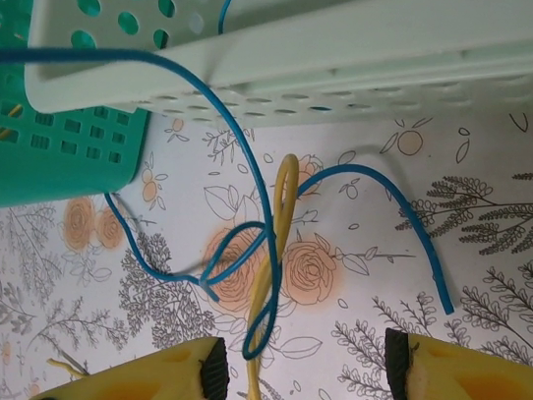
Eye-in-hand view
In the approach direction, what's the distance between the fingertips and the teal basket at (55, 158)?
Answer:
Roughly 3.9 in.
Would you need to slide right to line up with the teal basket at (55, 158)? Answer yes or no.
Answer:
no
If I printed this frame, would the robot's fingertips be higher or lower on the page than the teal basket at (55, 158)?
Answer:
Lower.
